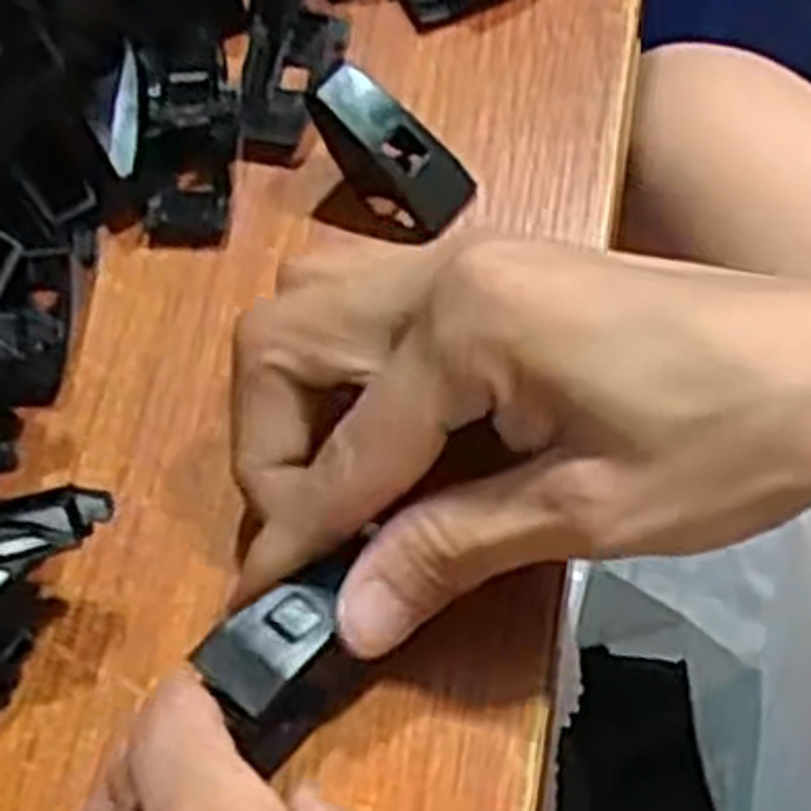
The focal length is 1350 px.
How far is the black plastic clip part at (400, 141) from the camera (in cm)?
30.4
